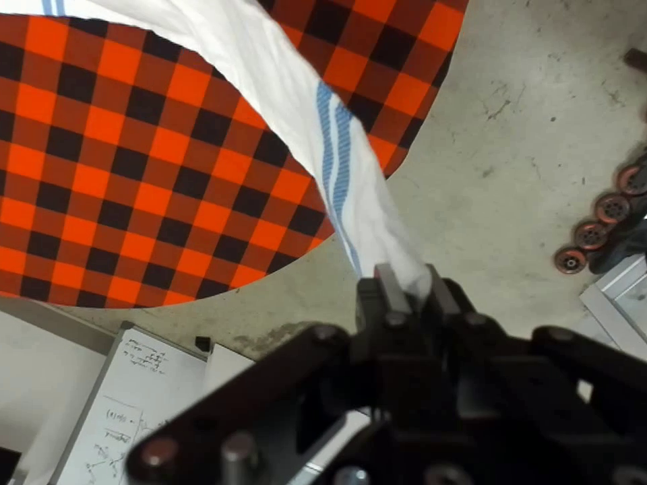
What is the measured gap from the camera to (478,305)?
1.697 meters

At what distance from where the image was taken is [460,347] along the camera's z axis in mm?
122

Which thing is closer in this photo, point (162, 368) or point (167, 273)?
point (167, 273)

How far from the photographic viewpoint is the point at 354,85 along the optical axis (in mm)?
582

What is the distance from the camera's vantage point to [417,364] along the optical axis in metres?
0.103

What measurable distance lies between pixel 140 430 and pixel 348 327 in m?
0.742

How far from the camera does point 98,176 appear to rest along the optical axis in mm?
630

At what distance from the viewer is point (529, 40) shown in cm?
128.2

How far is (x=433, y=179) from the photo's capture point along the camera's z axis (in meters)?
1.459

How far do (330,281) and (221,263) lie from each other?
957mm

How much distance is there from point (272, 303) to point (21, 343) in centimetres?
78.9

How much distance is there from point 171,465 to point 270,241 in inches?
24.05

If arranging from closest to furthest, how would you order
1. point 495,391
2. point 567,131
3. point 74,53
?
point 495,391 → point 74,53 → point 567,131

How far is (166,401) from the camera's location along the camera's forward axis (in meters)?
1.604

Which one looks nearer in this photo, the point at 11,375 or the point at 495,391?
the point at 495,391

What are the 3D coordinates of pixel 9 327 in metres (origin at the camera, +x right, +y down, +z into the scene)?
(-0.986, 0.268, 1.532)

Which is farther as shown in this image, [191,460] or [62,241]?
[62,241]

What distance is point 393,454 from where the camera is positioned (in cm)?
8.5

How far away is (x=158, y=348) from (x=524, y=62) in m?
1.444

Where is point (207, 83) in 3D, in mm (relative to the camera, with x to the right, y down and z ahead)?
(-135, -186, 575)

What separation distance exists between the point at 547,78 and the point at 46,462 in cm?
170.4

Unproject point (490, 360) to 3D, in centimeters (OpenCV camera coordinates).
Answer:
(3.6, 2.5, 10.7)

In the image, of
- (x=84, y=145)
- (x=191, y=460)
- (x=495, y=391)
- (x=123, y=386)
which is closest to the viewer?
(x=191, y=460)
